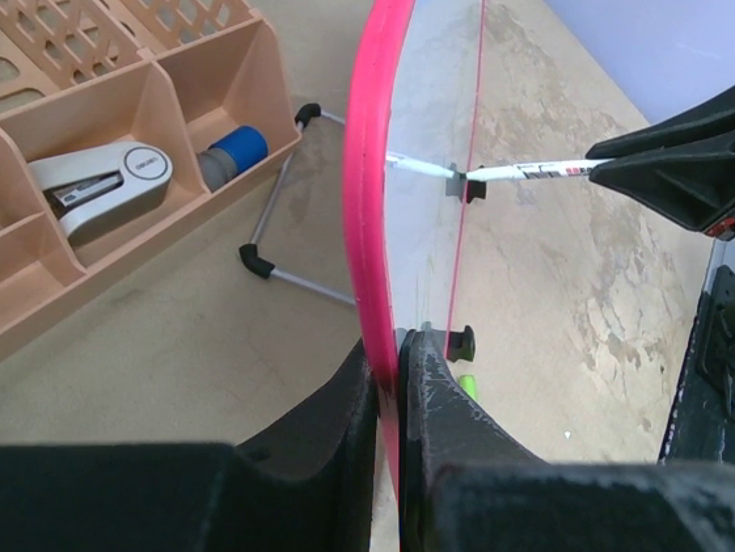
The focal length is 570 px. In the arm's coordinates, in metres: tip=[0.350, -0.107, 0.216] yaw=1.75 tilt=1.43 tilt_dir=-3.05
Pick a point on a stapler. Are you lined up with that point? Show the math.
Stapler: at (105, 182)
Where the gripper would land, going straight down: (211, 479)
Offset right in the image ~ -0.091 m
Offset up in the image ~ 0.119 m
Image right, in the arm's axes = (cos(yaw), sin(yaw)) = (cos(1.75), sin(1.75)) = (-0.178, 0.984)
Image up, in the arm's axes = (-sin(yaw), cos(yaw)) = (-0.984, -0.178)
Move = offset right * image right + offset up * image up = -0.091 * (-0.178, 0.984) + 0.119 * (-0.984, -0.178) = (-0.101, -0.111) m
New position = tip + move = (0.350, -0.107) + (-0.101, -0.111) = (0.249, -0.218) m
Distance to move = sqrt((-0.101)**2 + (-0.111)**2) = 0.150 m
Lined up (within 0.02 m)? 0.150 >= 0.02, so no
